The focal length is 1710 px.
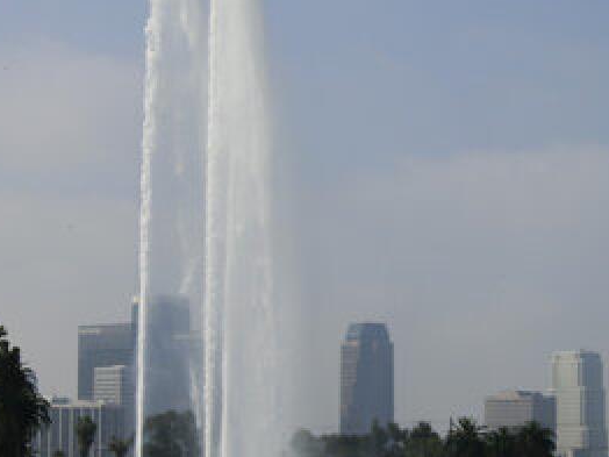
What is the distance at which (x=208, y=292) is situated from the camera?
58496 mm

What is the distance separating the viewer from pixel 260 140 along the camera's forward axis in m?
59.1

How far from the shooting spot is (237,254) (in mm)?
58850

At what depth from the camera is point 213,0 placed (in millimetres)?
59056

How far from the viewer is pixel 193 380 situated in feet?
203

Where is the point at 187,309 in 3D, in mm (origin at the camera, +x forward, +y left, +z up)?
(60322, 4077, -2858)

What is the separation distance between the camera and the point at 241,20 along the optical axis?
192 feet

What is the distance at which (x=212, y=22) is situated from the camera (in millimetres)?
58901

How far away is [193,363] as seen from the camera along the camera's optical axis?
60.9 metres

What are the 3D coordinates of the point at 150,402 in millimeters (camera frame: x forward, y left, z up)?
(76086, 6792, -7717)

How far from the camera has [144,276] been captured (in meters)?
60.0
